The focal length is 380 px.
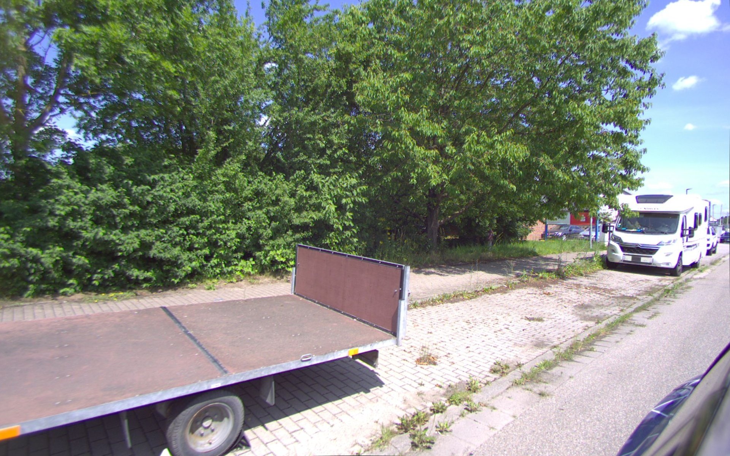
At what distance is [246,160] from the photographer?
8822 millimetres

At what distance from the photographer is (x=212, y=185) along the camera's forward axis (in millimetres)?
7965

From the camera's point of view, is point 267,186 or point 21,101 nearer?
point 21,101

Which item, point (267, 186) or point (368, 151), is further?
point (368, 151)

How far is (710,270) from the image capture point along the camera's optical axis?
14.2 m

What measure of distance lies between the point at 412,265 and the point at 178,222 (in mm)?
6303

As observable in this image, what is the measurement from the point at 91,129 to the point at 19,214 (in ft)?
20.2

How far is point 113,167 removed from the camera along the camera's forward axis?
19.8ft

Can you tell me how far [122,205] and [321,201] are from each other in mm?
3819

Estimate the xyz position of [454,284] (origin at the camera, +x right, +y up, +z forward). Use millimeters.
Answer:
(2056, -1282, 8268)

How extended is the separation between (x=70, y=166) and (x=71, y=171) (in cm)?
17

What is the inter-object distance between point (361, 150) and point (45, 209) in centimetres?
801

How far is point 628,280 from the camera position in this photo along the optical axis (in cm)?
1063

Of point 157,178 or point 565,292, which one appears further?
point 565,292

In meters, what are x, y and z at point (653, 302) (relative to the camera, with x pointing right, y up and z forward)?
(6.04, -1.56, 7.78)

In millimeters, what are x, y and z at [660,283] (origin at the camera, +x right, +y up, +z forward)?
(8294, -1585, 10413)

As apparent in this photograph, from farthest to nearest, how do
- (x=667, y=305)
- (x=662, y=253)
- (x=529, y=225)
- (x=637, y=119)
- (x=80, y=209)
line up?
(x=529, y=225) > (x=662, y=253) > (x=637, y=119) > (x=667, y=305) > (x=80, y=209)

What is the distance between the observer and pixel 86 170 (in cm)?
647

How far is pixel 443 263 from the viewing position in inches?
463

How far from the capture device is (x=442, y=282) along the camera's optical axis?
27.4 feet

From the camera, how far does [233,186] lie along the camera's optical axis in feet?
26.2

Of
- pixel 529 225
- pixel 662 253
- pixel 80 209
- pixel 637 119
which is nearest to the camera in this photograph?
pixel 80 209

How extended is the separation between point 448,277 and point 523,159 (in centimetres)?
377
